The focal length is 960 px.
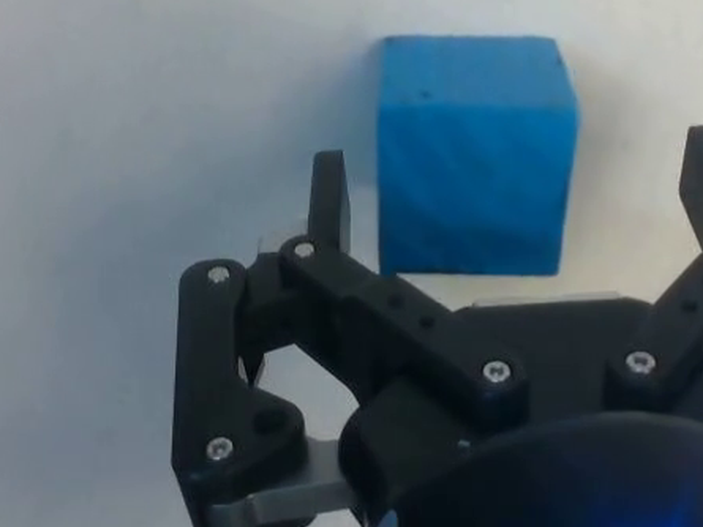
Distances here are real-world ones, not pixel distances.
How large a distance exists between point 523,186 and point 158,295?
14.3cm

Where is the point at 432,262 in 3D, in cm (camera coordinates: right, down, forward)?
(2.1, 0.0, 25.4)

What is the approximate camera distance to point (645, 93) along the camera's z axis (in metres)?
0.278

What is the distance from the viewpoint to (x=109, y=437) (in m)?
0.366

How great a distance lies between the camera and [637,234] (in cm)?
30.3

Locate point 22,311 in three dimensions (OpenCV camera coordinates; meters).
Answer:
(-0.112, 0.017, 0.336)

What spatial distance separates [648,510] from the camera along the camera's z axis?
0.106 meters

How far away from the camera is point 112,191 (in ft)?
1.008

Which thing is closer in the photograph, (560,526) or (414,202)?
(560,526)

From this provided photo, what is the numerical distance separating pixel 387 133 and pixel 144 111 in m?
0.091

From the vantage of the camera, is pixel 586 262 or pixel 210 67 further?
pixel 586 262

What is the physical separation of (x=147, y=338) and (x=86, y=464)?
70 millimetres

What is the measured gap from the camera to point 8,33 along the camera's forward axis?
28.2 cm

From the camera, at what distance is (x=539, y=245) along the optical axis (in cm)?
24.8

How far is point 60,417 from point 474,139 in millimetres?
206

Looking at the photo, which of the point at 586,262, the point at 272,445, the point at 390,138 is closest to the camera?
the point at 272,445

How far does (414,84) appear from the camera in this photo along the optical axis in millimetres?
244

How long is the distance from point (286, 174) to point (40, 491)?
0.176m

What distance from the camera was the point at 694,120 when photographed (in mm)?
281

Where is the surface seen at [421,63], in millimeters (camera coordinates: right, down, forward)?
(18, -53, 255)

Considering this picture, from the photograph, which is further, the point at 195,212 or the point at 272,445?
the point at 195,212

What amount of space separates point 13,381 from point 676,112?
24.4cm

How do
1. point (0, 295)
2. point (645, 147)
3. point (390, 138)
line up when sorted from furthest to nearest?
1. point (0, 295)
2. point (645, 147)
3. point (390, 138)
